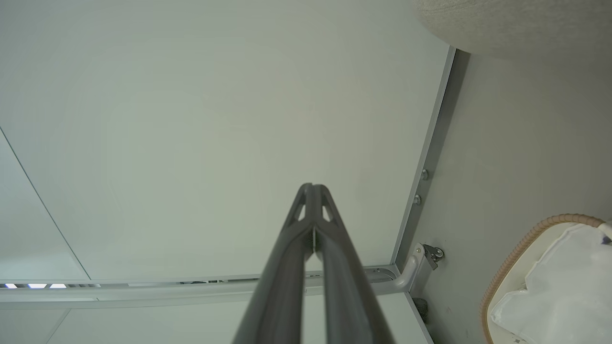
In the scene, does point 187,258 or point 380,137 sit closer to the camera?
point 380,137

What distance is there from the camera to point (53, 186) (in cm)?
63.2

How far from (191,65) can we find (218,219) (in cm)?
45.2

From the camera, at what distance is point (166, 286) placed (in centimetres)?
82.6

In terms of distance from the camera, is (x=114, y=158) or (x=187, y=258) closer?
(x=114, y=158)

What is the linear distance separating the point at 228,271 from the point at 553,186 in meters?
0.932

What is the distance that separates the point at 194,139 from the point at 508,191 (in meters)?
0.760

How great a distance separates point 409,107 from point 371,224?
1.348ft

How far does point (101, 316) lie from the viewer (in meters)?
0.711

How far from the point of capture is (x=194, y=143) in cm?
62.6

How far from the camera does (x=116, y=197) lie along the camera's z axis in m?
0.676

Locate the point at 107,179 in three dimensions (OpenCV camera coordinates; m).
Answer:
(-0.559, 0.022, 0.645)

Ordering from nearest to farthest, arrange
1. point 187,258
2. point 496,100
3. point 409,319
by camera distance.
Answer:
1. point 496,100
2. point 409,319
3. point 187,258

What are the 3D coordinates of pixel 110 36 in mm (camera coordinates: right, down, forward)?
(-428, -298, 493)

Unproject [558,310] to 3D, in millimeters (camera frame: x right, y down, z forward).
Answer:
(397, 218, 341)

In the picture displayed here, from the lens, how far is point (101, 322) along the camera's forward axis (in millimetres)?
695

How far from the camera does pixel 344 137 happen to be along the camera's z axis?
0.663 meters

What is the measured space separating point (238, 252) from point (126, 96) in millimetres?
577

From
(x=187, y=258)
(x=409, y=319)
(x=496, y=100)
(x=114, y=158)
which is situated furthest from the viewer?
(x=187, y=258)

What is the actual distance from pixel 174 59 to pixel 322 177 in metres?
0.487

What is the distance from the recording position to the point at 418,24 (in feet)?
1.768

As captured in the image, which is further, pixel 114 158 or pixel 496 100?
pixel 114 158

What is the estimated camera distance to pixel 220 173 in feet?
2.216
